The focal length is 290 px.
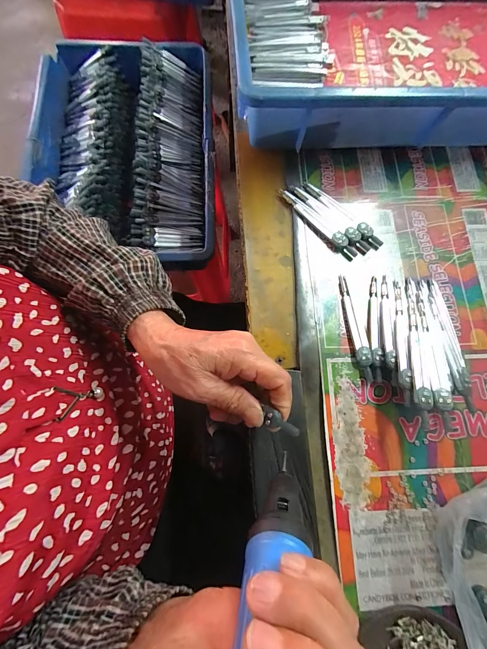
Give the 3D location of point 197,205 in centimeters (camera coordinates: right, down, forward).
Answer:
(-7.9, -20.5, 49.2)

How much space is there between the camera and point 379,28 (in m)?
0.399

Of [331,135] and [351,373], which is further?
[331,135]

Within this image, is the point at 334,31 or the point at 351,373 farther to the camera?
the point at 334,31

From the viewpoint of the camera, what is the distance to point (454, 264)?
0.321 meters

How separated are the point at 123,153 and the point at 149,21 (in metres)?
0.398

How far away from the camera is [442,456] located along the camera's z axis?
271mm

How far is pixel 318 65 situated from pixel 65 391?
46.4 centimetres

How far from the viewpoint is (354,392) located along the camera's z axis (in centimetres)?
28.1

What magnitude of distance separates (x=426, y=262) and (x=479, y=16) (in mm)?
404

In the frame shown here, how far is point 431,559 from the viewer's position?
0.250 meters

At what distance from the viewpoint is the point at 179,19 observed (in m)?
0.701

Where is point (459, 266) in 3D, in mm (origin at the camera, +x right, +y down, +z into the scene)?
(241, -64, 320)

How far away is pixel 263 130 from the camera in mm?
318

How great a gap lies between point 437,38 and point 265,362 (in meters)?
0.527

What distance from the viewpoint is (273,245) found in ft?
1.048

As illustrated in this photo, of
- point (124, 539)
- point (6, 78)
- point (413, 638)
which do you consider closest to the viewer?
point (413, 638)

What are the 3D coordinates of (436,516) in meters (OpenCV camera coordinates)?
(0.172, 0.171, 0.257)

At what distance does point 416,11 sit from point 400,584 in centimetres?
69.0

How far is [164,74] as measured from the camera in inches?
19.92

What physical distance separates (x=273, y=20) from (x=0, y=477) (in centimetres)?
58.9

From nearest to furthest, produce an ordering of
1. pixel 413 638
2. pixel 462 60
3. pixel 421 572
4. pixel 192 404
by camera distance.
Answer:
pixel 413 638 < pixel 421 572 < pixel 462 60 < pixel 192 404

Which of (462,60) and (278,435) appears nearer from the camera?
(278,435)
